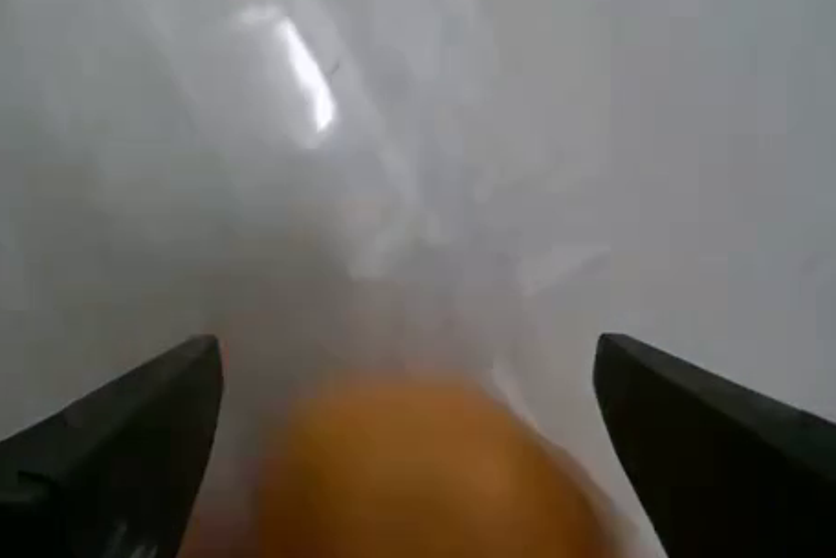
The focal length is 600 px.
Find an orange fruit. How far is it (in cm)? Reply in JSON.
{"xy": [429, 478], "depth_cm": 14.5}
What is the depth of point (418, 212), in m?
0.151
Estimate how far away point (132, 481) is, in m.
0.074
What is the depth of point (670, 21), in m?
0.159
